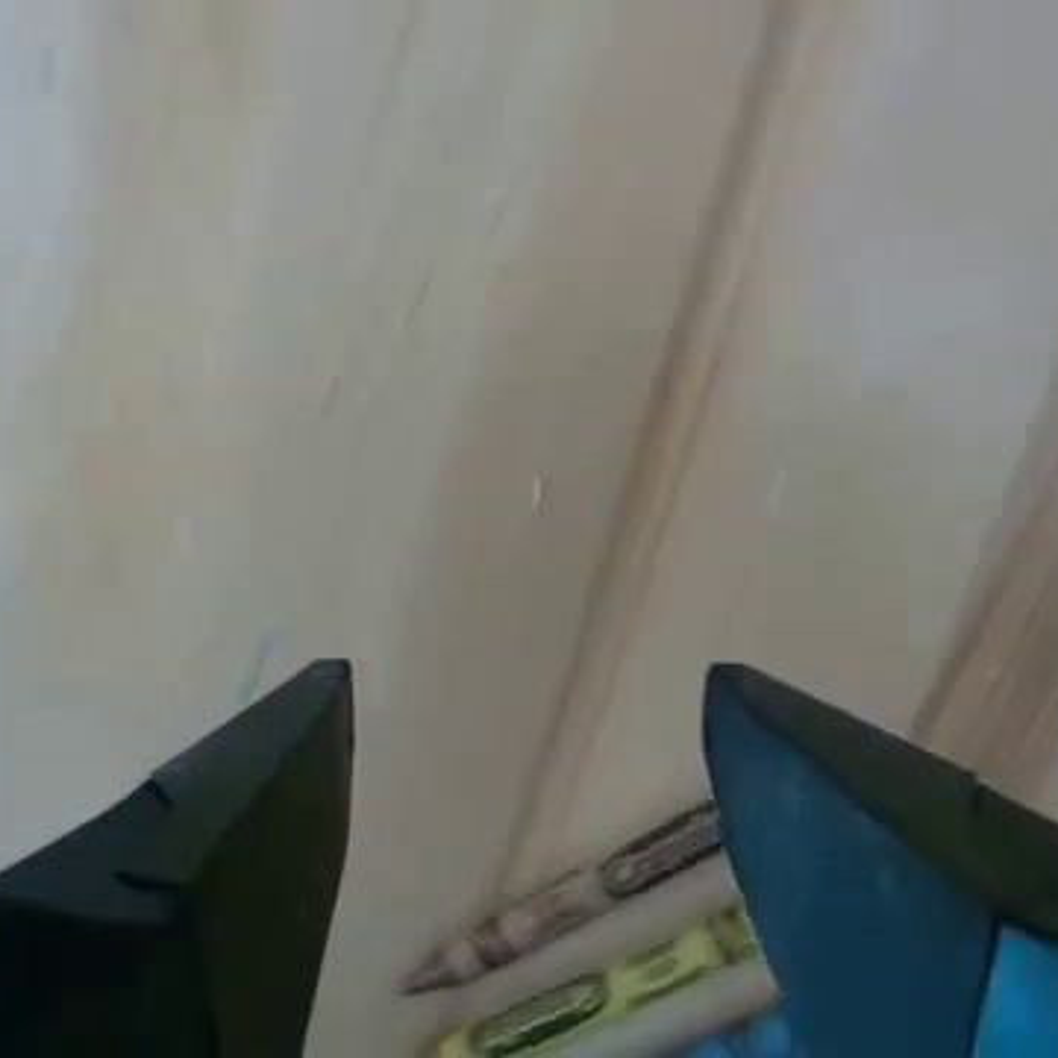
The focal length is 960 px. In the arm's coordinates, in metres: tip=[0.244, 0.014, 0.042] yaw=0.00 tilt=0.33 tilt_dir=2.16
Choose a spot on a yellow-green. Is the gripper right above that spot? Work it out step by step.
Yellow-green: pixel (586, 1003)
Spot straight below the gripper: (566, 628)
Gap right in the image ≈ 0.004 m
Gap up in the image ≈ -0.067 m
Image right, in the arm's axes = (cos(yaw), sin(yaw)) = (cos(0.00), sin(0.00)) = (1.000, 0.000)
Image up, in the arm's axes = (-sin(yaw), cos(yaw)) = (0.000, 1.000)
Move = gap right · image right + gap up · image up = 0.004 · (1.000, 0.000) + (-0.067) · (0.000, 1.000) = (0.004, -0.067) m
New position = tip + move = (0.244, 0.014) + (0.004, -0.067) = (0.248, -0.053) m
Distance to move = √(0.004² + (-0.067)²) = 0.067 m
Lined up (within 0.02 m)? 0.067 ≥ 0.02, so no
